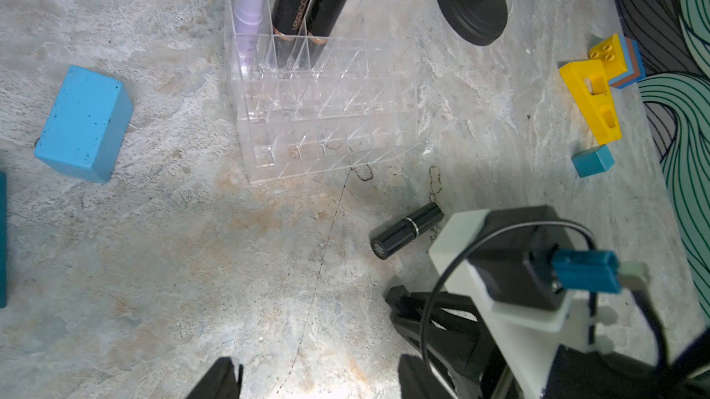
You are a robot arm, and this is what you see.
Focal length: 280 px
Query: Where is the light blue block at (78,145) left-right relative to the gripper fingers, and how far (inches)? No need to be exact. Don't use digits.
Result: five inches to the left
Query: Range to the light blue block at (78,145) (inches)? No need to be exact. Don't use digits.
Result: six inches
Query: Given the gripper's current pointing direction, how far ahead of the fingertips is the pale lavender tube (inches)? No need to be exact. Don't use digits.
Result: five inches
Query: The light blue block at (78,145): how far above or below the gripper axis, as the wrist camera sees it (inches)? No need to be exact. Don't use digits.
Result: two inches up
